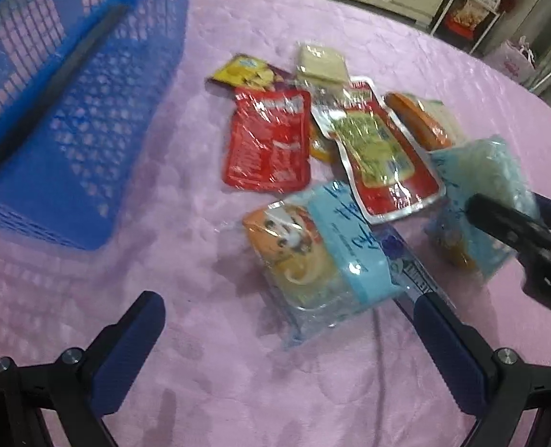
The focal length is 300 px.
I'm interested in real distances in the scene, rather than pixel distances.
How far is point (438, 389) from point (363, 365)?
6.2 cm

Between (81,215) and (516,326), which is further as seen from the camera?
(516,326)

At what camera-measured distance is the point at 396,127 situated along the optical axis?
0.741 feet

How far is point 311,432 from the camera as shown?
0.431 ft

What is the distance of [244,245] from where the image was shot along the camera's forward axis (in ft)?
0.546

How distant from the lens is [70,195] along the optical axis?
0.360 ft

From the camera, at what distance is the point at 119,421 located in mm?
116

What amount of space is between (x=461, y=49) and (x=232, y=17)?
5.376 feet

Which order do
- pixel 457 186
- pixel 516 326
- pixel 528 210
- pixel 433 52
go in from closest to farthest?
pixel 528 210, pixel 457 186, pixel 516 326, pixel 433 52

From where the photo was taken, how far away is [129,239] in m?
0.155

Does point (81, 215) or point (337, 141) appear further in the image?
point (337, 141)

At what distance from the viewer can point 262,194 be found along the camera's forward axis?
181 millimetres

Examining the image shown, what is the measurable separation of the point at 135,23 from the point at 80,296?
0.149m

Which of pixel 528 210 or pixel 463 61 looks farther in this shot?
pixel 463 61

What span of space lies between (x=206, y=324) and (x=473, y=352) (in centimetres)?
12.5

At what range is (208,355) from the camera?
0.140 meters

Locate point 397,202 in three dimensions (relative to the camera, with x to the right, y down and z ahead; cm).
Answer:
(8.7, -1.4, 19.6)

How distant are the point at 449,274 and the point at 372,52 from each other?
24.7 centimetres

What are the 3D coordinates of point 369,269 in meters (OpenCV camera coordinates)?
(0.046, 0.023, 0.139)

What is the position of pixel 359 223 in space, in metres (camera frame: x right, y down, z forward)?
(0.043, 0.000, 0.147)

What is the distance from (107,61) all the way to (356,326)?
0.188 metres

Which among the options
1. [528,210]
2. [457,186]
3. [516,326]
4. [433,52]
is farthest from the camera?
[433,52]

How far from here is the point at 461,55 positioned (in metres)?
0.344
